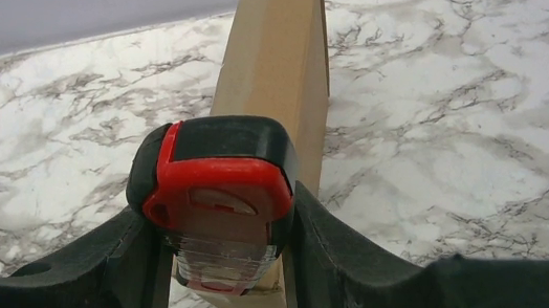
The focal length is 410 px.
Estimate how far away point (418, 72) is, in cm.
49.5
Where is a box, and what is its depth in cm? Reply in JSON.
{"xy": [273, 74], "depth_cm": 28.5}
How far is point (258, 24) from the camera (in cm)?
31.0
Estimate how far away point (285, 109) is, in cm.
27.2
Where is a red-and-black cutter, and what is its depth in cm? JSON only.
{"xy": [214, 179], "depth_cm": 8.8}
